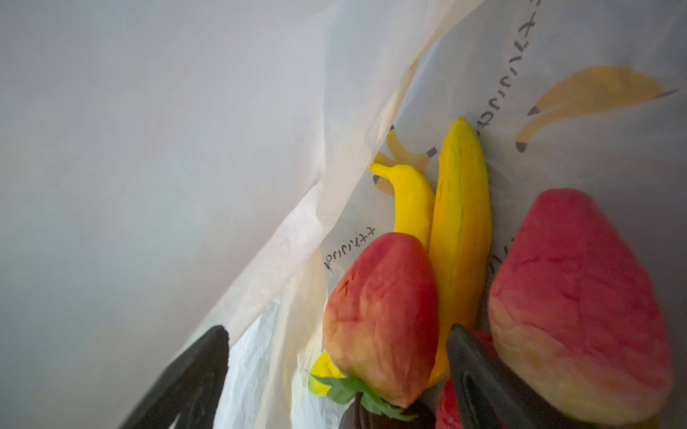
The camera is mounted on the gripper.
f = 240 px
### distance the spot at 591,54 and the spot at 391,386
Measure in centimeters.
17.1 cm.

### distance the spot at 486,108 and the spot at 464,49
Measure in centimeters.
5.5 cm.

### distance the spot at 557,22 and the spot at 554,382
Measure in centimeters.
16.3 cm.

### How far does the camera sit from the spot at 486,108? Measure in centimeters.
15.6 cm.

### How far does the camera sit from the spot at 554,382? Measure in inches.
2.7 in.

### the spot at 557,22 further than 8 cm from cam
Yes.

